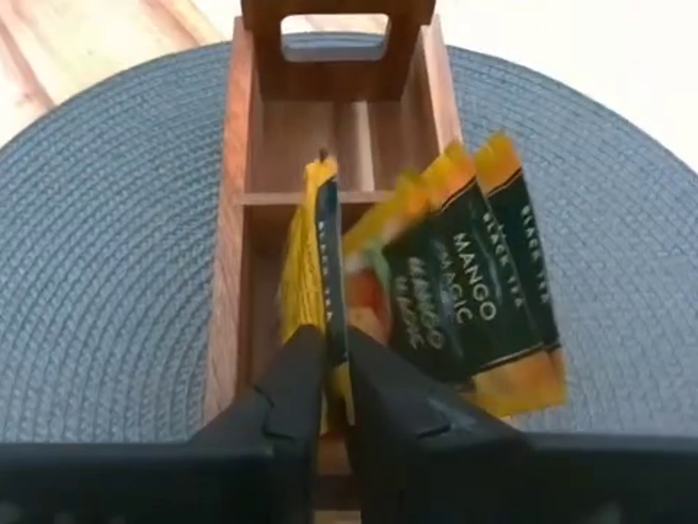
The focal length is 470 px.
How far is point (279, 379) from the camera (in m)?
0.075
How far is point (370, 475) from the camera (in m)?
0.084
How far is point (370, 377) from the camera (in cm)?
8.0
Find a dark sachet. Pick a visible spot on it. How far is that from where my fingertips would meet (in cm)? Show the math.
Where the fingertips would meet: pixel (333, 345), depth ~ 10.9 cm
Dark sachet: pixel (502, 182), depth ~ 11.2 cm
Ahead = object depth - fingertip depth = 11.2 - 10.9 = 0.3 cm
Right of the fingertips ~ 4.1 cm
Down from the fingertips ~ -3.8 cm
Straight-line distance = sqrt(ahead**2 + right**2 + down**2) = sqrt(0.3**2 + 4.1**2 + (-3.8)**2) = 5.6 cm
